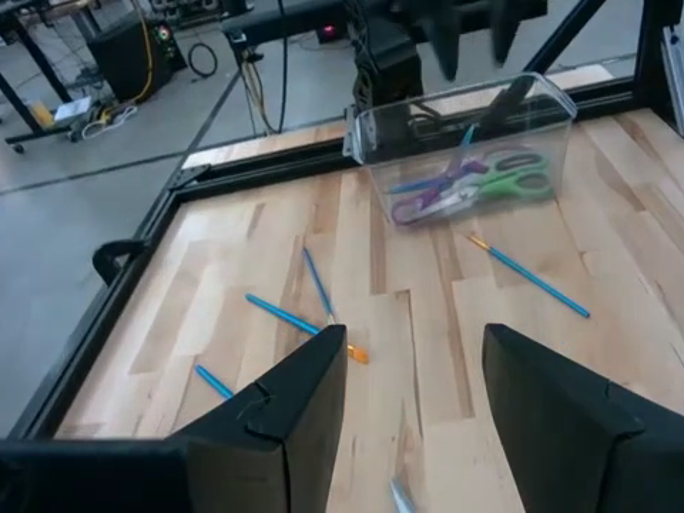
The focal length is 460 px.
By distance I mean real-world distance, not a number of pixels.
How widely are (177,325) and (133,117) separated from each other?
4.220m

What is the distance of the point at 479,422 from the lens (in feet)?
1.166

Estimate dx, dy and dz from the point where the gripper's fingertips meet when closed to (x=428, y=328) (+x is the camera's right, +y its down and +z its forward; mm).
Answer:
(66, 49, 332)

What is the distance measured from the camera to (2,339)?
7.157 ft

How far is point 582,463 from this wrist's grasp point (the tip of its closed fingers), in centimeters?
4.9

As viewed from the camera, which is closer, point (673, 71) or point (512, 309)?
point (512, 309)

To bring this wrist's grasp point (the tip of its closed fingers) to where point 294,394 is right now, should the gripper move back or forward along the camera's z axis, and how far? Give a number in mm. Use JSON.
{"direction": "back", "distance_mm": 38}

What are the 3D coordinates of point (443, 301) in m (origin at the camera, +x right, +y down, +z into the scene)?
(0.103, 0.045, 0.460)

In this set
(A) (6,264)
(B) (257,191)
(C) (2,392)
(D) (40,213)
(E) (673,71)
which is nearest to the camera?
(E) (673,71)

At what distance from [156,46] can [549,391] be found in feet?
17.392

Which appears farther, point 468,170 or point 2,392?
point 2,392

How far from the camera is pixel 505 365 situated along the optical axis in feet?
0.292

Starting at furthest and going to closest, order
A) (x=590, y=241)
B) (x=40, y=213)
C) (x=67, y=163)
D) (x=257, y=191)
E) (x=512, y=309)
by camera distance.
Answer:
1. (x=67, y=163)
2. (x=40, y=213)
3. (x=257, y=191)
4. (x=590, y=241)
5. (x=512, y=309)

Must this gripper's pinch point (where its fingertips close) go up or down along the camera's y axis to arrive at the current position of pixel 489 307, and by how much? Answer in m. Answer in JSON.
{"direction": "down", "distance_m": 0.029}

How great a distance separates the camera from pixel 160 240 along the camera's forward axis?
0.702 m

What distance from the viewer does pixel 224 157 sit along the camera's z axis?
84.0 centimetres

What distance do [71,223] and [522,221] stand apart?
304.1 cm

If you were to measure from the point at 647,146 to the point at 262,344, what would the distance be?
1.740 feet

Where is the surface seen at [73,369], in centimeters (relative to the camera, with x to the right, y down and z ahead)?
(-28.7, 12.2, 51.2)

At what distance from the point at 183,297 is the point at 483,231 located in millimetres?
372

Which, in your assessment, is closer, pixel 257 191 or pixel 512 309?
pixel 512 309

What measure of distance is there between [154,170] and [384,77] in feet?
9.553

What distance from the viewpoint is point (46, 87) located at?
4.727 m

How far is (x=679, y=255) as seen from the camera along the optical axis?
0.420 m

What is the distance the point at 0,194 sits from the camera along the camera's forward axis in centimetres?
357.5

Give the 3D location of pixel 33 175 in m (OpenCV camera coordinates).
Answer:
(-2.356, -0.617, 3.688)

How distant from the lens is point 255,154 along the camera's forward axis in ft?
2.680
